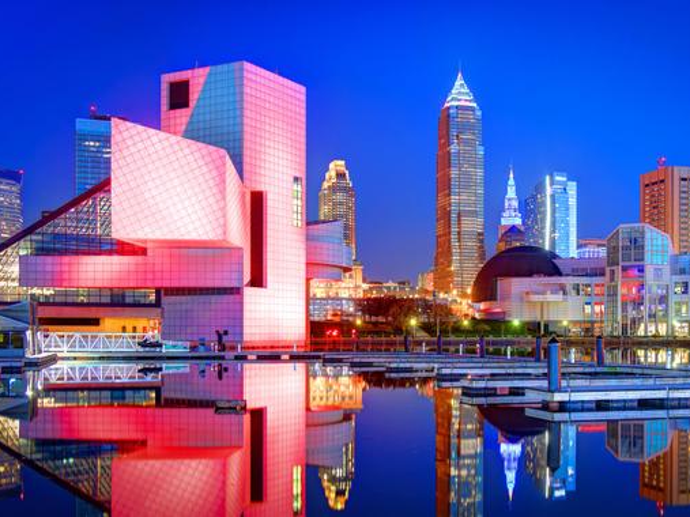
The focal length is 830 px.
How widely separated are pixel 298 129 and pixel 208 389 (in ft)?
147

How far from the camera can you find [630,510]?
12.9 m

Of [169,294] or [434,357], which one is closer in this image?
[434,357]

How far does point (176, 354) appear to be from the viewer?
5543cm

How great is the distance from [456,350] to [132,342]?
29.3 meters

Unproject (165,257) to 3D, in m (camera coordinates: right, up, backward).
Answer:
(-14.52, 0.06, -67.80)

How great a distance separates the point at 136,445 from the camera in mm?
18642

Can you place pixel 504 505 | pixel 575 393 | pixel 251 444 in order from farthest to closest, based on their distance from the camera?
pixel 575 393 → pixel 251 444 → pixel 504 505

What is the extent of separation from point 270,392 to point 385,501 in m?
17.5

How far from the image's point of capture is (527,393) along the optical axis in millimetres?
26182

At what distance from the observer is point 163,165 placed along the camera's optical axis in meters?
59.0

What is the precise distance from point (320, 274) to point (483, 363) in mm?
39379

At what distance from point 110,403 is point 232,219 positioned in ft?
118

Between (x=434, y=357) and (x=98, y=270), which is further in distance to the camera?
(x=98, y=270)

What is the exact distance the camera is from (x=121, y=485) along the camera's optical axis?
14.6 meters

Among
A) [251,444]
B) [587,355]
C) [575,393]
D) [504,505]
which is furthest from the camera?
[587,355]

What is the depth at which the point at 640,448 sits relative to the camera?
59.5 ft

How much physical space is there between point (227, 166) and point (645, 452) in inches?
1848

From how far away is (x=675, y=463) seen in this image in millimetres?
16317

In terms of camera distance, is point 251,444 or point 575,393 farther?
point 575,393

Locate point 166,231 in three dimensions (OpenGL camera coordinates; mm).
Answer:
(-12702, 1894, -59763)

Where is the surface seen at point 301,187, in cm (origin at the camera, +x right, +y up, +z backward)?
(-383, 631, -7340)

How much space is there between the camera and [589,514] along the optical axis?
12.7m
